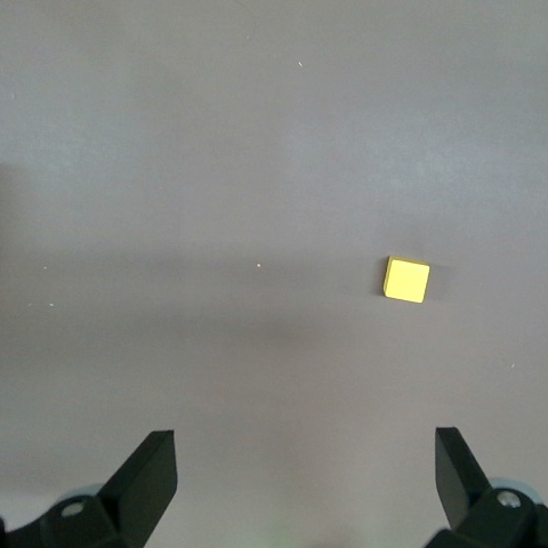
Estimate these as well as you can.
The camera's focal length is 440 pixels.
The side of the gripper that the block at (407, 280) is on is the right.
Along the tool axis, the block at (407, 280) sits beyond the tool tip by 41.2 centimetres.
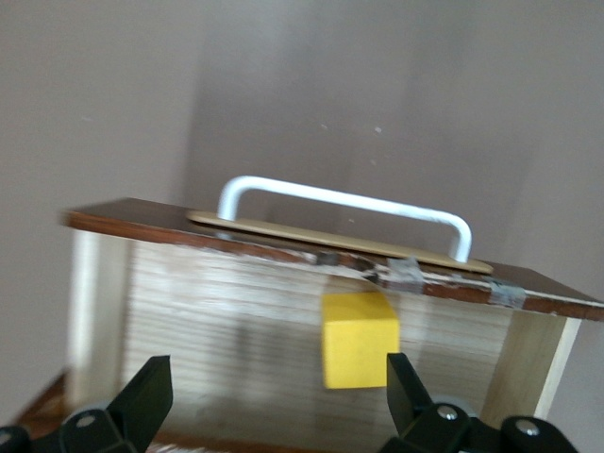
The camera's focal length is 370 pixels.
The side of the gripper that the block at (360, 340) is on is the right.
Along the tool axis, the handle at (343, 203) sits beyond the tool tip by 7.3 centimetres.
